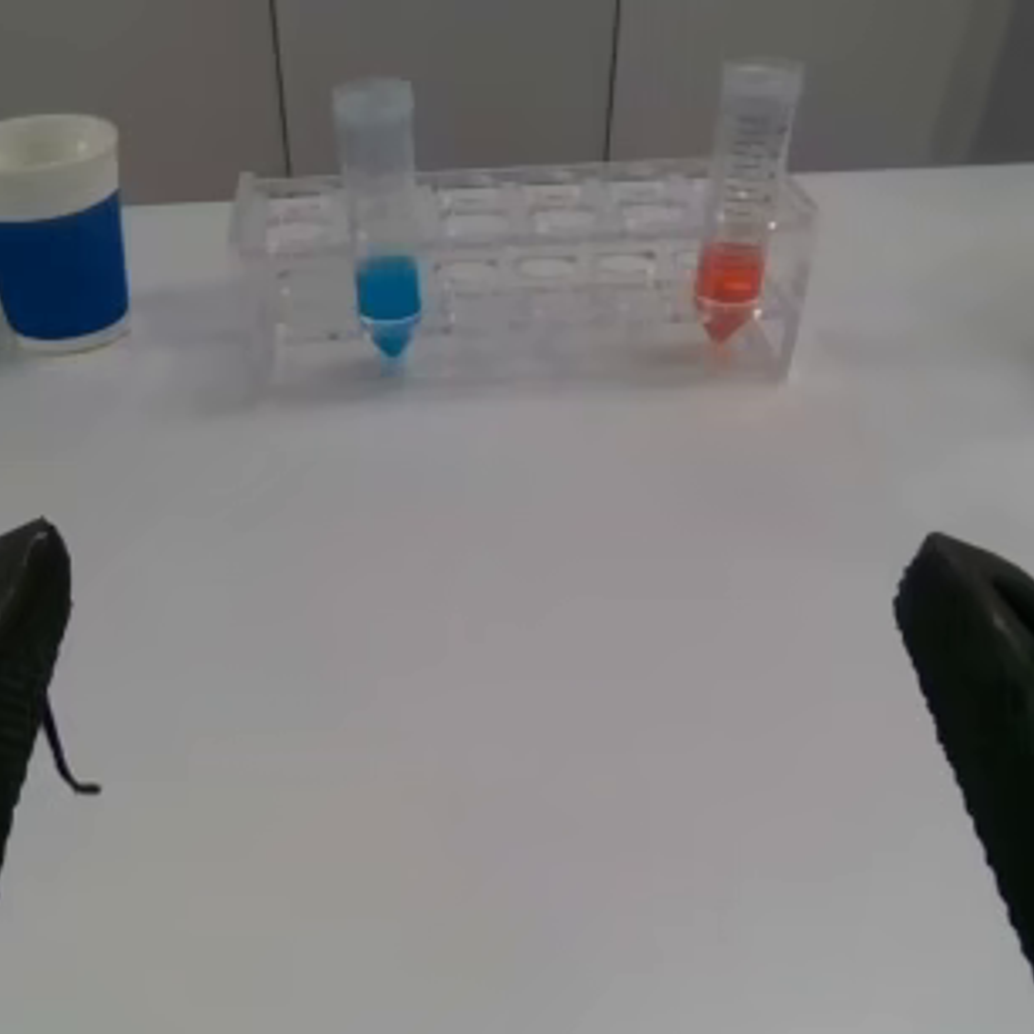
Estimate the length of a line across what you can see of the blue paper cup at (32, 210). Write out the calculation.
Actual span ≈ 10.5 cm
Edge pixels: (26, 119), (43, 348)
Span in pixels = sqrt((43 - 26)^2 + (348 - 119)^2) = 230 px
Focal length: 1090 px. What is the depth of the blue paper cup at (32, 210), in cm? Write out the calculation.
Distance from the camera = focal length * actual span / span in pixels = 1090 * 10.5 / 230 = 49.8 cm
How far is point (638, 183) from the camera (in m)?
0.482
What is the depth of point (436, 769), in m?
0.319
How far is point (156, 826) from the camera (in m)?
0.308
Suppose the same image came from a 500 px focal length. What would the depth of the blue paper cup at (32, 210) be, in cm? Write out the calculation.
Distance from the camera = focal length * actual span / span in pixels = 500 * 10.5 / 230 = 22.8 cm
